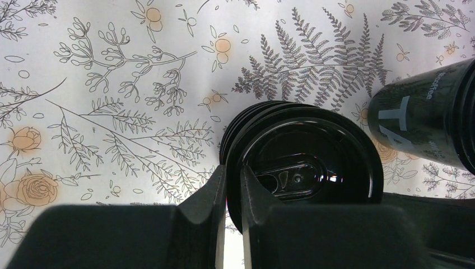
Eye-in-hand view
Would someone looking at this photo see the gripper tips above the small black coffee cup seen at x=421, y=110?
No.
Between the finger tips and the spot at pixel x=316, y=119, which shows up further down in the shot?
The finger tips are further down in the shot.
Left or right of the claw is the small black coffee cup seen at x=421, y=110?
Right, I think.
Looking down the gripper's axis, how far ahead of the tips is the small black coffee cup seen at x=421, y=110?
Roughly 0.041m ahead of the tips.
